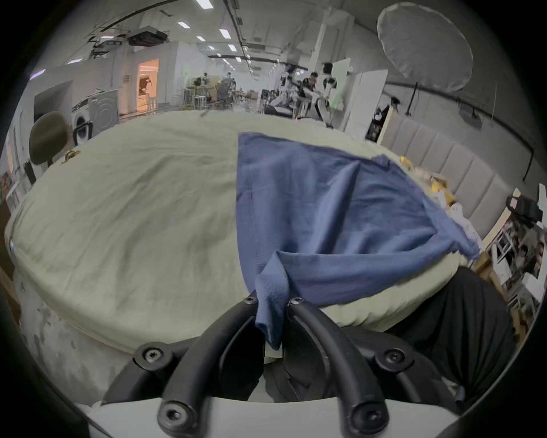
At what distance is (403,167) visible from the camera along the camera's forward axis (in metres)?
0.695

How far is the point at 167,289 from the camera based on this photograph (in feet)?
0.329

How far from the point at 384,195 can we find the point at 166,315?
1.311 feet

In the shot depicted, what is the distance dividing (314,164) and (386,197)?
17.1 centimetres

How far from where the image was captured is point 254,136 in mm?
375

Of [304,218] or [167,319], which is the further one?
[304,218]

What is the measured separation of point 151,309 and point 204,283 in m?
0.048

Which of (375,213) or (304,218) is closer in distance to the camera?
(304,218)

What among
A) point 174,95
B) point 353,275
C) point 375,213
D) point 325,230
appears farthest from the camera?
point 174,95

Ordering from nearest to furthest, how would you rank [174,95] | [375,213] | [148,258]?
[148,258] < [375,213] < [174,95]

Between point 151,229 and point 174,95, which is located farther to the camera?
point 174,95

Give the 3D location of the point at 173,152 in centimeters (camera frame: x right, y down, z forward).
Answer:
(-19.9, -13.3, 26.7)

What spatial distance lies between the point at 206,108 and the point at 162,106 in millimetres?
2214

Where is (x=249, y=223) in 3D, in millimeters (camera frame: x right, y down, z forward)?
(-26, 4, 168)

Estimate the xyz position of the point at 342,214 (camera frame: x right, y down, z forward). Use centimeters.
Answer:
(9.6, -0.7, 21.4)

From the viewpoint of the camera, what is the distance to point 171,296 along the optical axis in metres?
0.097

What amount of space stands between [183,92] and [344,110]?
5.722 metres

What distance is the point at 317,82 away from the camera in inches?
84.58

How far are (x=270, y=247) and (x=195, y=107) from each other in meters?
5.792

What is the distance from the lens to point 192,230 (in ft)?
0.477

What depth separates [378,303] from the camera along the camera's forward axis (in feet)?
0.411

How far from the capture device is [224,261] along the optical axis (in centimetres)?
13.5

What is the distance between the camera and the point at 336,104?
2.972m
